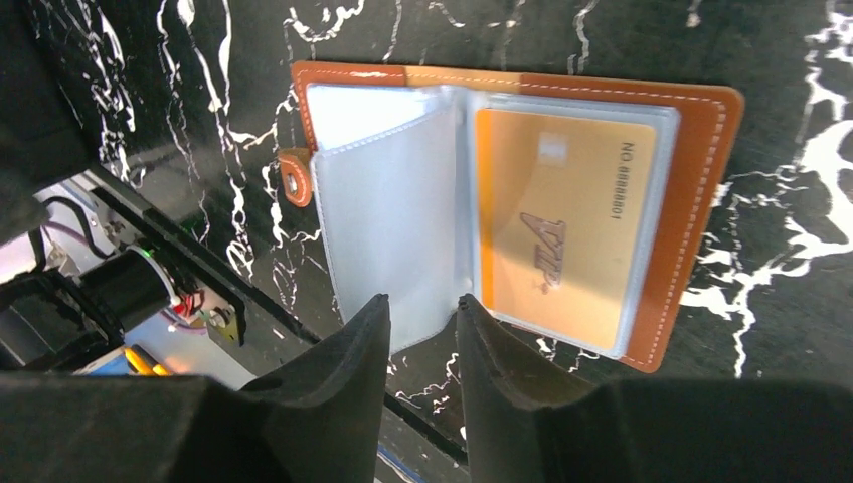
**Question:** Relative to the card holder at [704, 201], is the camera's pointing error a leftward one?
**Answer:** yes

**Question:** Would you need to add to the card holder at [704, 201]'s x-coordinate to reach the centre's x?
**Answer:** no

